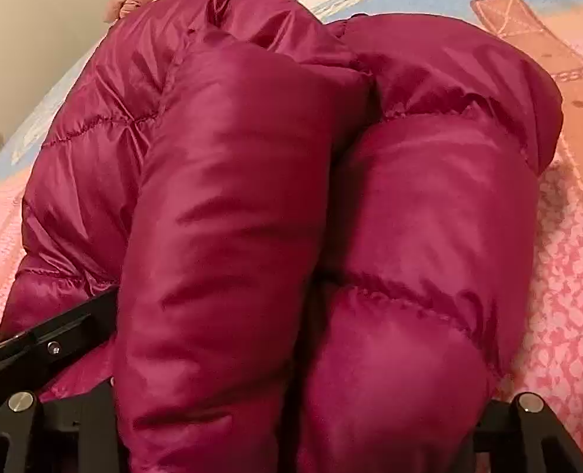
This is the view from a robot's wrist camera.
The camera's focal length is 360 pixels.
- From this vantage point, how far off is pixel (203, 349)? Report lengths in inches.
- 2.3 in
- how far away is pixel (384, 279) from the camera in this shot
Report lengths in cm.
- 7.0 cm
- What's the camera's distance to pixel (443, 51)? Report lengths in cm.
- 9.0 cm
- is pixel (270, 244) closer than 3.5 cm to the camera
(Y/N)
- N
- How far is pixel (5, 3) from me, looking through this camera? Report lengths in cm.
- 122.8 cm
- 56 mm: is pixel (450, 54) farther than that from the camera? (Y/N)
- Y
